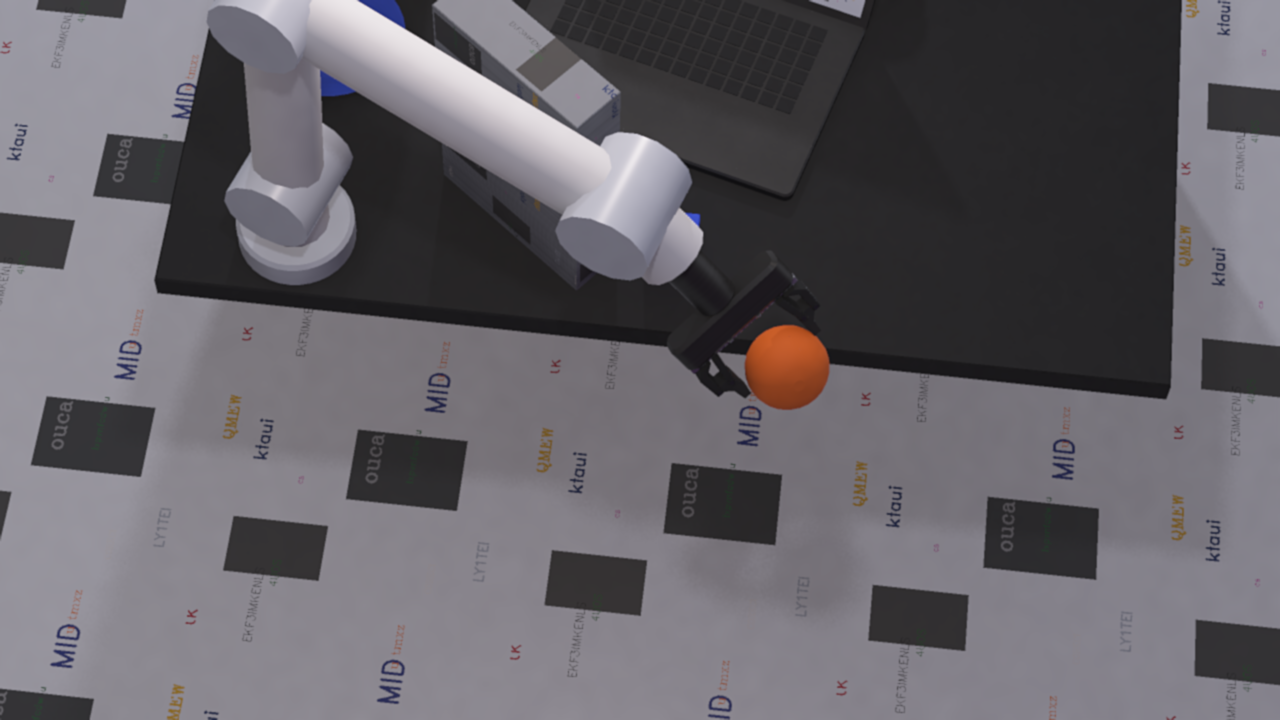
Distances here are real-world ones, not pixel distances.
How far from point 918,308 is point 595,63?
422mm

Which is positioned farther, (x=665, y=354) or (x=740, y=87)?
(x=665, y=354)

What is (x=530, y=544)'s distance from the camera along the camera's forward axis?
11.970ft

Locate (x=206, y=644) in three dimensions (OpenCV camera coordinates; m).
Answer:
(-0.513, 0.336, 3.578)

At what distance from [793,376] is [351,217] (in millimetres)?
502

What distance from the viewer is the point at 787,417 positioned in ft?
12.264

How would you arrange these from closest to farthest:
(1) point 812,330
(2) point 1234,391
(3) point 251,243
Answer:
(1) point 812,330 → (3) point 251,243 → (2) point 1234,391

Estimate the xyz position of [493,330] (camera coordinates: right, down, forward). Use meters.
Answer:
(-0.183, -0.037, 3.789)

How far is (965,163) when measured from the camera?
10.002 ft

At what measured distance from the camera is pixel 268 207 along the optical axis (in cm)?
285.8

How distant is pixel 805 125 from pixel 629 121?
0.583 feet

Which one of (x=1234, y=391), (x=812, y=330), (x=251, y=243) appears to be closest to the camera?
(x=812, y=330)

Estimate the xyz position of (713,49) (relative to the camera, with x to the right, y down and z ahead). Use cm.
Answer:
(7.5, -31.7, 309.4)

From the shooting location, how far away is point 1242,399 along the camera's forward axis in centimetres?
376.2

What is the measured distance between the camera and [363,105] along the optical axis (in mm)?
3068

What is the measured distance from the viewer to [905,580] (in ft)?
11.926

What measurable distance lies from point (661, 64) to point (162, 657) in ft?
3.286

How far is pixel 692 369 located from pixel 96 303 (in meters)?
1.288

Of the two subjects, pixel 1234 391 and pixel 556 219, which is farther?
pixel 1234 391

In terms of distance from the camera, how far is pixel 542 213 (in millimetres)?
2904

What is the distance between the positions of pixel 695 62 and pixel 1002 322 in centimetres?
41.9

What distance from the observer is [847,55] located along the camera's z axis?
3094 mm

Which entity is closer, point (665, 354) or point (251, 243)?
point (251, 243)
